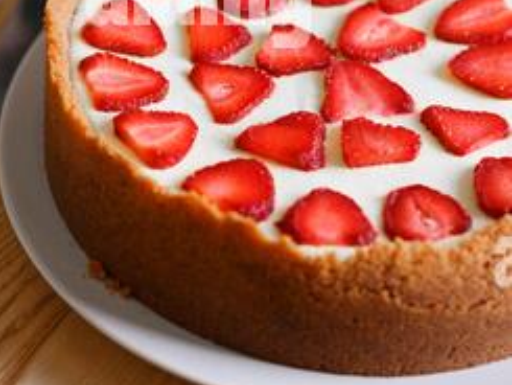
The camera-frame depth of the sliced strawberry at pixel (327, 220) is 87.7 centimeters.
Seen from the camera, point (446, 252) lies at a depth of 86.0 centimeters.
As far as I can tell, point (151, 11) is 98.2 centimeters from the camera.
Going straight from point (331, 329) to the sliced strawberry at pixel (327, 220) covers 4.1 centimeters.
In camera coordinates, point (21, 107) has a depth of 97.9 centimeters.
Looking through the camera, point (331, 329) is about 86.8 centimeters away.
